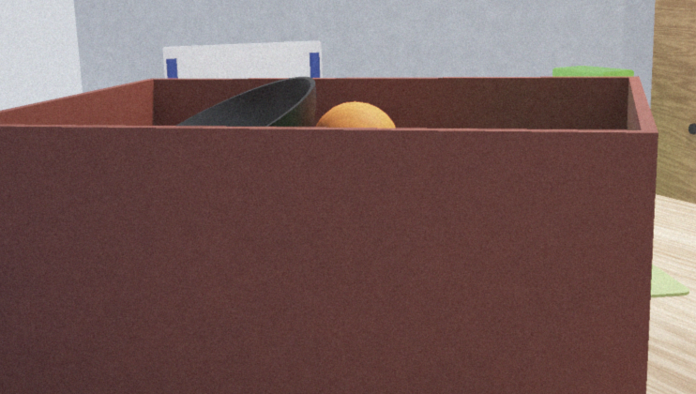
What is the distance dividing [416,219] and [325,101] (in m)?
0.281

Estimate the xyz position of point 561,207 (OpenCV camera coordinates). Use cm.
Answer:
(9.9, 0.5, 42.8)

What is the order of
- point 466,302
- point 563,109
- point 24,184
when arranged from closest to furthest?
point 466,302, point 24,184, point 563,109

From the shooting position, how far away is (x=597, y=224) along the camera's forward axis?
1.394ft

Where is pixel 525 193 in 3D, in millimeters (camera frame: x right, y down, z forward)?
(83, -2, 431)

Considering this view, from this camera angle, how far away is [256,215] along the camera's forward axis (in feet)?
1.539

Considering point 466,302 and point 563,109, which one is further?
point 563,109

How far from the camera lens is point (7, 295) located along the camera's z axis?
0.520 metres

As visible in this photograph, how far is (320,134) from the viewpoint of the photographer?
451 millimetres

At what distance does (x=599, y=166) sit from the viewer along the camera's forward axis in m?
0.419

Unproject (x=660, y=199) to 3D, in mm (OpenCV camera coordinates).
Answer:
(345, 3, 1019)

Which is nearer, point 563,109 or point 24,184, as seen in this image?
point 24,184

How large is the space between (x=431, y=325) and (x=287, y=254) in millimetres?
81

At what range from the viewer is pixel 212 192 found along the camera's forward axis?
0.473m

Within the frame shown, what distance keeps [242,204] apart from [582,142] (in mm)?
170

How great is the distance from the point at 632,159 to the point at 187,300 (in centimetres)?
23.7

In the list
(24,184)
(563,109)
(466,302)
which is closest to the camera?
(466,302)

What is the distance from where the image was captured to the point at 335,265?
464 mm

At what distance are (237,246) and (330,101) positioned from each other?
10.14 inches

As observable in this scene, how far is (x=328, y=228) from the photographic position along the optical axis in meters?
0.460

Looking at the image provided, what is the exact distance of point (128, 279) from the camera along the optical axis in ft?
1.630

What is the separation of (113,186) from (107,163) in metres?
0.012
